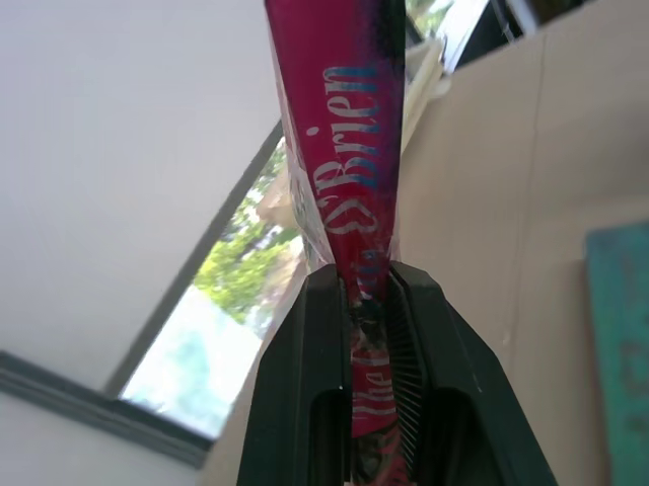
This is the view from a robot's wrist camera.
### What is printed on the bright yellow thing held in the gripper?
The thing in the gripper is deep pink, not yellow, and the name O'Brien can be read on it.

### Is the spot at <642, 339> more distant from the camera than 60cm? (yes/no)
no

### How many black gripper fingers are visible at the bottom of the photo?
Two

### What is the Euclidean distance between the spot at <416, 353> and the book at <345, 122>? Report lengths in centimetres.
As the crow flies, the spot at <416, 353> to the book at <345, 122> is 4.5cm.

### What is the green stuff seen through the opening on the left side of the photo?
Tree leaves

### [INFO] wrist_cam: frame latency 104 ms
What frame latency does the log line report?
The log line reports a frame latency of 104 ms.

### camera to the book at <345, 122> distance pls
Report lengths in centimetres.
In camera coordinates, the book at <345, 122> has a depth of 7.8cm.

